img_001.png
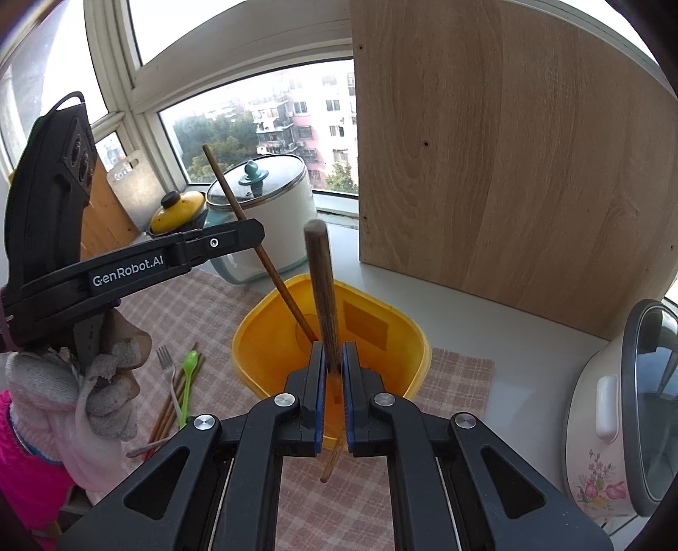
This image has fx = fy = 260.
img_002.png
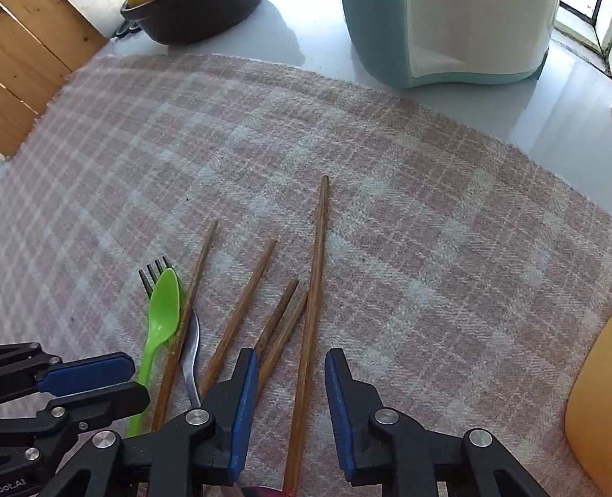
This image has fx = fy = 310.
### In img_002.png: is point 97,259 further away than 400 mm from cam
no

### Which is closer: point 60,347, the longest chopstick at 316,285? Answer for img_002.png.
the longest chopstick at 316,285

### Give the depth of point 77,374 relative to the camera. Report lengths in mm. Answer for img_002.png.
approx. 125 mm

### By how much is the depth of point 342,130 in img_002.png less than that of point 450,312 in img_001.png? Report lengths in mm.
168 mm

